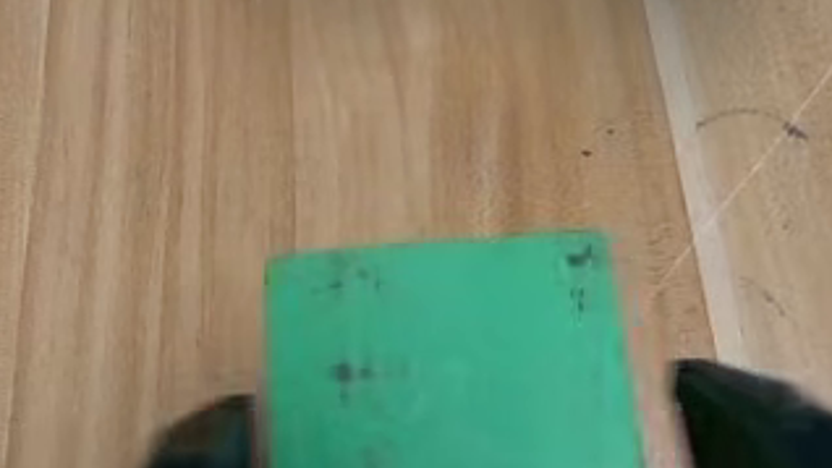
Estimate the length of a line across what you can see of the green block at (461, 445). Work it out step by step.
Physical size ≈ 4.3 cm
Edge pixels: (268, 463), (643, 429)
Size in the image = √((643 − 268)² + (463 − 429)²) = 377 px
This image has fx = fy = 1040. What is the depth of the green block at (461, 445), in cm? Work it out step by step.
Distance = focal length × physical size ÷ size in the image = 1040 × 4.3 ÷ 377 = 11.9 cm
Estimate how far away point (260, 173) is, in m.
0.23
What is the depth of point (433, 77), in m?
0.23
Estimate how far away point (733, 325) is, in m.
0.20
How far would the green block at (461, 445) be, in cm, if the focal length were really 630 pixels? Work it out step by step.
Distance = focal length × physical size ÷ size in the image = 630 × 4.3 ÷ 377 = 7.2 cm
